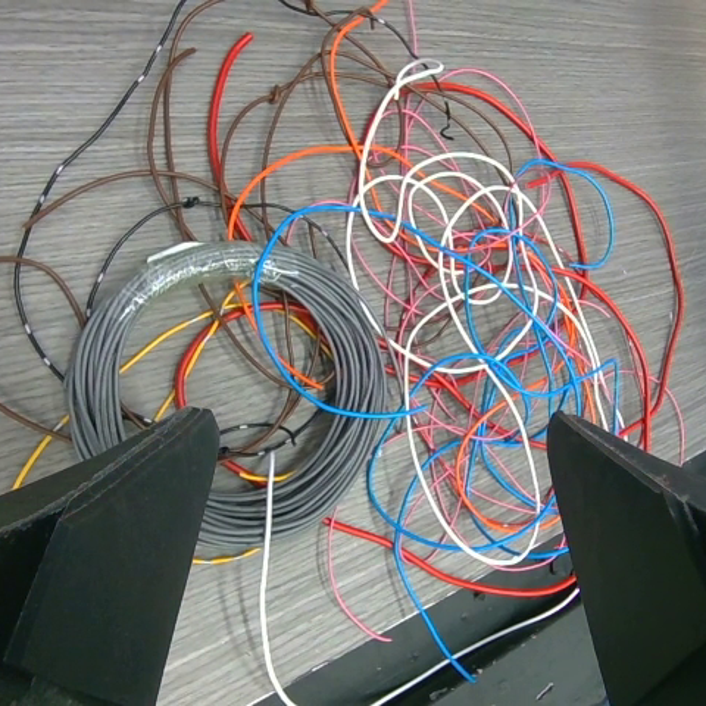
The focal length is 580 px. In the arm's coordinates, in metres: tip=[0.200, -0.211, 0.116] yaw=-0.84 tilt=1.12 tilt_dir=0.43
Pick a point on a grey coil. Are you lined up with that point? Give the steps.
Grey coil: pixel (234, 518)
Spot straight below the gripper: (256, 434)
Gap right in the image: about -0.010 m
Gap up in the image: about -0.032 m
Image right, in the arm's axes = (cos(yaw), sin(yaw)) = (cos(-0.84), sin(-0.84)) = (0.667, -0.745)
Image up, in the arm's axes = (-sin(yaw), cos(yaw)) = (0.745, 0.667)
Move = gap right * image right + gap up * image up = -0.010 * (0.667, -0.745) + (-0.032) * (0.745, 0.667) = (-0.031, -0.014) m
New position = tip + move = (0.200, -0.211) + (-0.031, -0.014) = (0.169, -0.225) m
Distance to move = sqrt((-0.031)^2 + (-0.014)^2) = 0.034 m
Lined up (within 0.02 m)? 0.034 >= 0.02, so no
